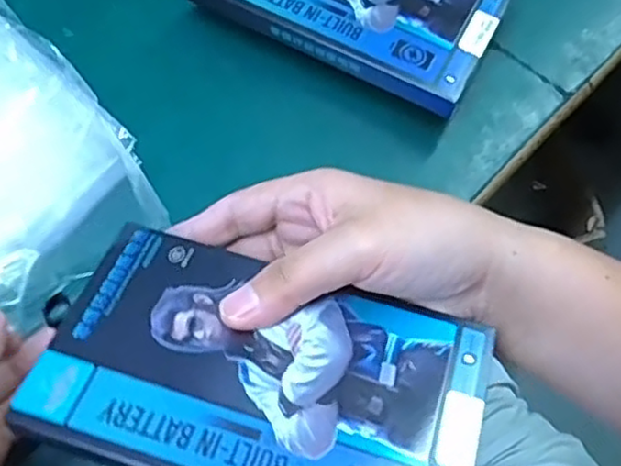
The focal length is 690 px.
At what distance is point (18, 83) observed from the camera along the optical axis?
377 mm

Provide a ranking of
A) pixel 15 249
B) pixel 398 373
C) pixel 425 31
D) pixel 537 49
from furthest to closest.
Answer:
pixel 537 49 → pixel 425 31 → pixel 15 249 → pixel 398 373

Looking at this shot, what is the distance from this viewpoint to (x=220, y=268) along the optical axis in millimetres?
293

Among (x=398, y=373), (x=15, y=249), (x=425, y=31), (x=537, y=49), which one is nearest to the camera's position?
(x=398, y=373)

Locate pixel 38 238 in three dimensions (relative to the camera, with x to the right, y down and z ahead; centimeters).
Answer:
(-13.1, 0.2, 33.4)

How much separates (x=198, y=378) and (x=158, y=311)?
34 millimetres

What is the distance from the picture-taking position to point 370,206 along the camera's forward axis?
0.274 m

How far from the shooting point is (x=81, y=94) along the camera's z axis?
0.375 metres

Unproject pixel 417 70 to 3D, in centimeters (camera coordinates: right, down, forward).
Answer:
(5.6, -8.5, 35.8)

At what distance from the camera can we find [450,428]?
253mm

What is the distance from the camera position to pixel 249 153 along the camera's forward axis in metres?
0.373

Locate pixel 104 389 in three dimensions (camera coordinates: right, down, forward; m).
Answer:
(-0.076, 0.058, 0.258)

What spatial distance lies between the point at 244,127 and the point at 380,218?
141 mm

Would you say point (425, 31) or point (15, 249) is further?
point (425, 31)

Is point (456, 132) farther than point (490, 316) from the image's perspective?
Yes

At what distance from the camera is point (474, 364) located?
0.269m

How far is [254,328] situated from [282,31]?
0.178 metres

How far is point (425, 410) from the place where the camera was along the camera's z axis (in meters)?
0.257

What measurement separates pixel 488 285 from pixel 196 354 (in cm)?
11.9

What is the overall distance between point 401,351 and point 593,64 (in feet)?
0.792

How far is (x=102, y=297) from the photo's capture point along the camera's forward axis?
0.922 feet

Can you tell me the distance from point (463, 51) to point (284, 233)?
148mm

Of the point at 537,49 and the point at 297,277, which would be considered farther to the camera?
the point at 537,49
